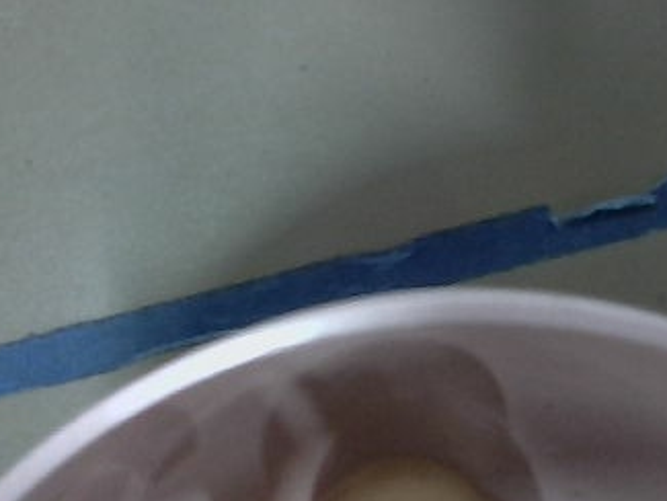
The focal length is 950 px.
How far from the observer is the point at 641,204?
165 mm

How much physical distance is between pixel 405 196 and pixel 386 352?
0.029 m

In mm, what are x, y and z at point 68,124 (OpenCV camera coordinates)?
(-46, -22, 170)

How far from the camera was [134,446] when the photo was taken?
15.1 centimetres

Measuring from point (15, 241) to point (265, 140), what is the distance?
49 mm

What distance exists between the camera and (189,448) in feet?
0.518

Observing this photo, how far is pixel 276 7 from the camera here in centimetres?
16.4

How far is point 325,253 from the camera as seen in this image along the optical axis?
0.171 meters

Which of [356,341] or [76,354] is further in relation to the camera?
[76,354]

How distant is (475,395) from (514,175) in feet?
0.128

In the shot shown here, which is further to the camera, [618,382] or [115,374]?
[115,374]

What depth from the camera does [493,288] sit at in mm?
168

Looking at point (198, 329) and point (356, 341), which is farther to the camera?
point (198, 329)

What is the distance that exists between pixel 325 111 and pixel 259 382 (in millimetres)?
48

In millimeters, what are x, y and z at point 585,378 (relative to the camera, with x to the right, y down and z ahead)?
(42, 21, 157)

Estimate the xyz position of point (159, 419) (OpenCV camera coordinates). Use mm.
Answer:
(-27, 26, 152)

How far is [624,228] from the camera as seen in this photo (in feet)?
0.543

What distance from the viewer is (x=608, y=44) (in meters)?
0.160

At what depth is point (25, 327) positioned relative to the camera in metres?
0.177

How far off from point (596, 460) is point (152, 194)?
0.091 m

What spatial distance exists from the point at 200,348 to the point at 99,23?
0.197ft
